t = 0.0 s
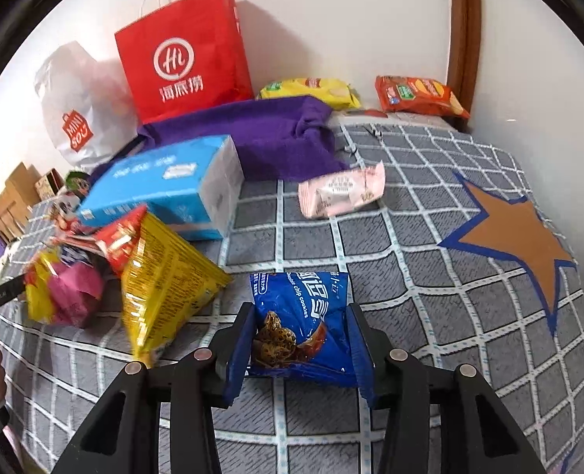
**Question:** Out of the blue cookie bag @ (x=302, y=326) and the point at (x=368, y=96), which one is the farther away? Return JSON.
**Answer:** {"estimate": "point at (x=368, y=96)"}

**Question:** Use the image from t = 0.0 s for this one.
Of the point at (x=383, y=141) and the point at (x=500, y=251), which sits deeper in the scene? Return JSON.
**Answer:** {"estimate": "point at (x=383, y=141)"}

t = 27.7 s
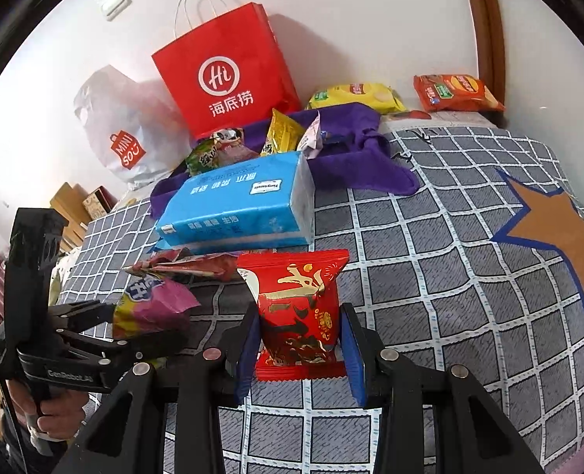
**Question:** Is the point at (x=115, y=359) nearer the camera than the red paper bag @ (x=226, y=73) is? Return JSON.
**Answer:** {"estimate": true}

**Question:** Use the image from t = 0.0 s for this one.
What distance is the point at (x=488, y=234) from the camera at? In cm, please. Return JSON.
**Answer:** {"estimate_cm": 15.5}

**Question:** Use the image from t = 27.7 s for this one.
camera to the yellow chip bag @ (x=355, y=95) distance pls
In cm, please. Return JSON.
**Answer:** {"estimate_cm": 38.9}

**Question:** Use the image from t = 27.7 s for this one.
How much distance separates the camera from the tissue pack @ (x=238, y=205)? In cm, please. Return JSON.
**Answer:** {"estimate_cm": 19.8}

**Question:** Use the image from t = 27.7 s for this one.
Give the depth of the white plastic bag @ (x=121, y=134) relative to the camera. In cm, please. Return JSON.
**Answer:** {"estimate_cm": 40.6}

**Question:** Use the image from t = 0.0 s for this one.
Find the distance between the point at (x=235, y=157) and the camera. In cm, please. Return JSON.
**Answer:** {"estimate_cm": 21.6}

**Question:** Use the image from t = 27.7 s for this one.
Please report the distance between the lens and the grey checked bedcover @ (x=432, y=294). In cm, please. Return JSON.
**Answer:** {"estimate_cm": 14.8}

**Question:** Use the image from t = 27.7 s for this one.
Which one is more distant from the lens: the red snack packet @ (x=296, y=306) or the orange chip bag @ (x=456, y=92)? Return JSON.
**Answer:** {"estimate": "orange chip bag"}

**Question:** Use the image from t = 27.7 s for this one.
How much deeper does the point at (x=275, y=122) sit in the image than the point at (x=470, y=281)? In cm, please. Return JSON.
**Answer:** {"estimate_cm": 17.0}

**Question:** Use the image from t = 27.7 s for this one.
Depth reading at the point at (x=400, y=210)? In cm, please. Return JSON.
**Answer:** {"estimate_cm": 21.5}

